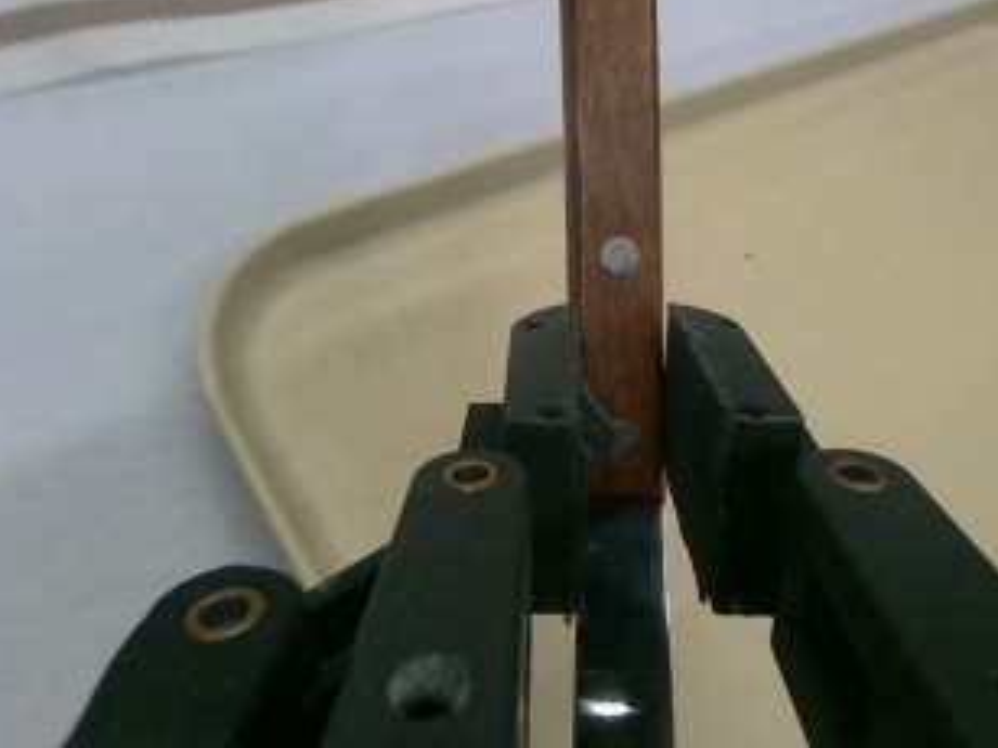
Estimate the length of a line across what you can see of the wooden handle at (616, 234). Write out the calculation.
Actual size ≈ 1.3 cm
Edge pixels: (570, 236), (658, 233)
Apparent size = √((658 - 570)² + (236 - 233)²) = 88 px
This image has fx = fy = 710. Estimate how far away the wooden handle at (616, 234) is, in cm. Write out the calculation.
Depth = focal length · actual size / apparent size = 710 · 1.3 / 88 = 10.5 cm
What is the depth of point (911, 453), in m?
0.188
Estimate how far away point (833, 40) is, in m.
0.274
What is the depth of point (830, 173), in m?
0.230
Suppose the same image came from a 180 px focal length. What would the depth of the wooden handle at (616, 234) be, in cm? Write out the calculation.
Depth = focal length · actual size / apparent size = 180 · 1.3 / 88 = 2.7 cm
